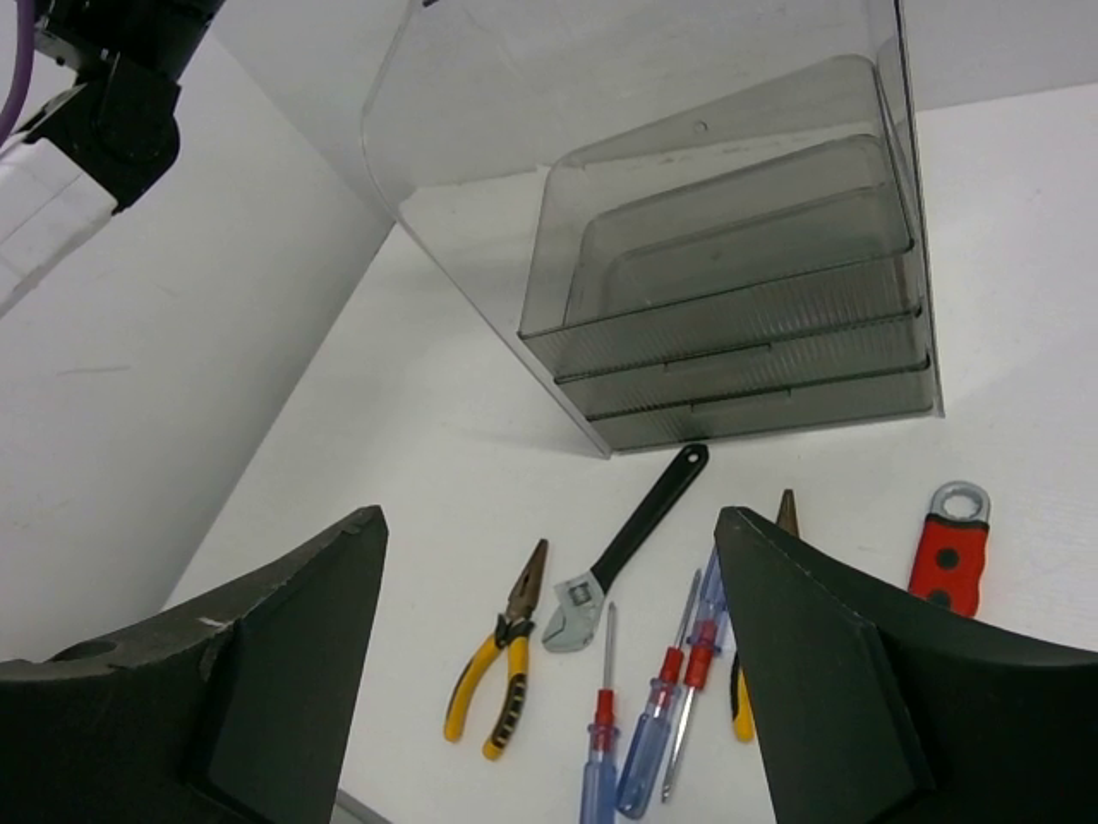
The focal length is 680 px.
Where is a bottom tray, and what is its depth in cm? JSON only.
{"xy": [901, 393], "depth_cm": 43.5}
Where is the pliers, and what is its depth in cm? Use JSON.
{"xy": [512, 625], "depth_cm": 50.7}
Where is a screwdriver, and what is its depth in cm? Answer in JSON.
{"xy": [654, 725], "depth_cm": 41.7}
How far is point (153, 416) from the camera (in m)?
0.839
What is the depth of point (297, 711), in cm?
9.9
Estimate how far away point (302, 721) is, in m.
0.101
